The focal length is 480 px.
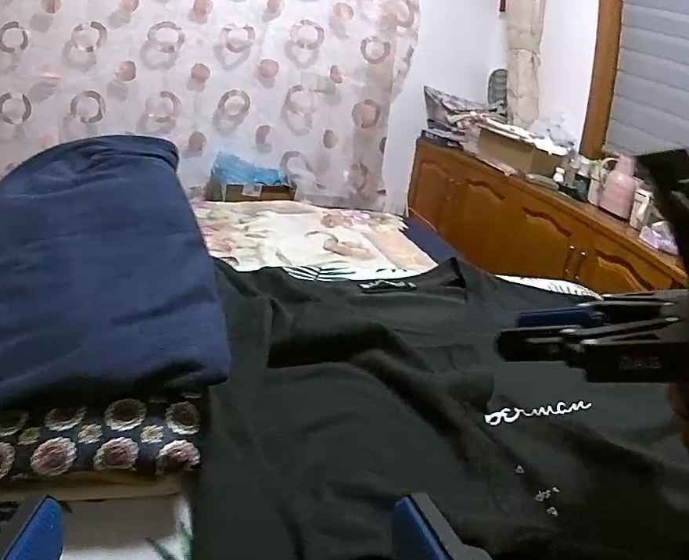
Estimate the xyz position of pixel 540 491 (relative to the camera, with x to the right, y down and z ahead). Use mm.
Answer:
(111, 104, 229)

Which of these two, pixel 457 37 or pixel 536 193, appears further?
pixel 457 37

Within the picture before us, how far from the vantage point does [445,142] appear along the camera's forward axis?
2352 mm

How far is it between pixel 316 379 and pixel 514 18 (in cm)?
250.6

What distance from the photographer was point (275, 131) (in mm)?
2144

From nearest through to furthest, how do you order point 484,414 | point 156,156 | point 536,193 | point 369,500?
1. point 369,500
2. point 484,414
3. point 156,156
4. point 536,193

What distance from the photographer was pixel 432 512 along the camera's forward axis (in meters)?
0.10

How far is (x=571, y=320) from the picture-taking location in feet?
0.90

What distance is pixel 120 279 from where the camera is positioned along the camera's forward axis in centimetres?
20.8

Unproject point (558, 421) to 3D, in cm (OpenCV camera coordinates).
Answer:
(14.6, 8.3, 29.0)

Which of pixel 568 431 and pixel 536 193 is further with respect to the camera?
pixel 536 193

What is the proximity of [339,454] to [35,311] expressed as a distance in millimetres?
150

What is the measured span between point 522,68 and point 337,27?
90.5 cm

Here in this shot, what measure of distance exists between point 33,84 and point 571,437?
2.10m

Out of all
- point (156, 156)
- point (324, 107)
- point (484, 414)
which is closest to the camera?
point (484, 414)

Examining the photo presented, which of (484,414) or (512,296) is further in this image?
(512,296)

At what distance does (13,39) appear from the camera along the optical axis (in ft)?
4.80

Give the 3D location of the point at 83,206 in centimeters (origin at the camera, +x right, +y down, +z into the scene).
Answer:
(-15.1, -5.0, 25.7)

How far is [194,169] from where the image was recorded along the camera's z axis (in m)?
2.04

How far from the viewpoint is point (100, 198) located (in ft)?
0.88

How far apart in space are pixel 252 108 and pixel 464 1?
1320 mm

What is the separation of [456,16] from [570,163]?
0.98 m

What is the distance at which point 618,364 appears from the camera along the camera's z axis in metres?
0.19
